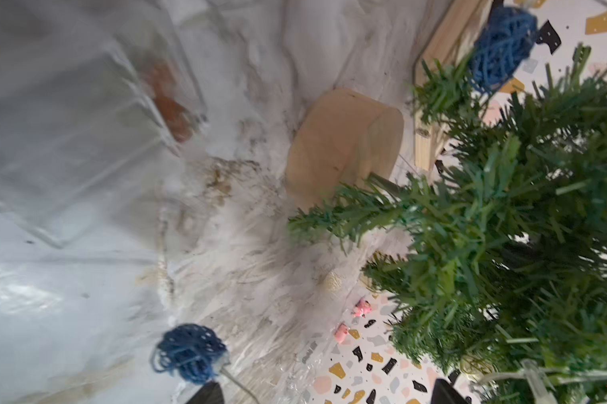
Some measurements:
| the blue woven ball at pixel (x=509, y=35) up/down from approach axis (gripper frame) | Up by 11.2cm |
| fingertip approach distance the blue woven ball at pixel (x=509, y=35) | 8.5cm |
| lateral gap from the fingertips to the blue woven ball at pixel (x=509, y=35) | Right by 8.2cm |
